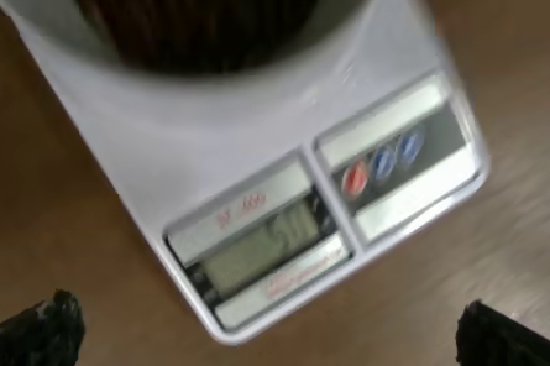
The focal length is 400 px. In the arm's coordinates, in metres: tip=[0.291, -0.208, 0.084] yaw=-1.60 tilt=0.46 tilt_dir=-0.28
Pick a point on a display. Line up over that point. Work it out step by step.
Display: pixel (272, 241)
Where the gripper would land: (252, 256)
Error right in the picture ~ 0.008 m
Error up in the picture ~ 0.006 m
Picture right, in the arm's axes = (cos(yaw), sin(yaw)) = (cos(-1.60), sin(-1.60)) = (-0.029, -1.000)
Picture up, in the arm's axes = (-sin(yaw), cos(yaw)) = (1.000, -0.029)
Move = error right * picture right + error up * picture up = 0.008 * (-0.029, -1.000) + 0.006 * (1.000, -0.029) = (0.006, -0.008) m
Target = tip + move = (0.291, -0.208) + (0.006, -0.008) = (0.297, -0.216) m
Length of the move = sqrt(0.006**2 + (-0.008)**2) = 0.010 m
Already lined up (within 0.02 m)? 0.010 < 0.02, so yes
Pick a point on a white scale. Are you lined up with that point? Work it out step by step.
White scale: pixel (281, 167)
Where the gripper would land: (252, 256)
Error right in the picture ~ 0.011 m
Error up in the picture ~ 0.038 m
Picture right, in the arm's axes = (cos(yaw), sin(yaw)) = (cos(-1.60), sin(-1.60)) = (-0.029, -1.000)
Picture up, in the arm's axes = (-sin(yaw), cos(yaw)) = (1.000, -0.029)
Move = error right * picture right + error up * picture up = 0.011 * (-0.029, -1.000) + 0.038 * (1.000, -0.029) = (0.038, -0.012) m
Target = tip + move = (0.291, -0.208) + (0.038, -0.012) = (0.329, -0.220) m
Length of the move = sqrt(0.038**2 + (-0.012)**2) = 0.040 m
Lined up (within 0.02 m)? 0.040 >= 0.02, so no
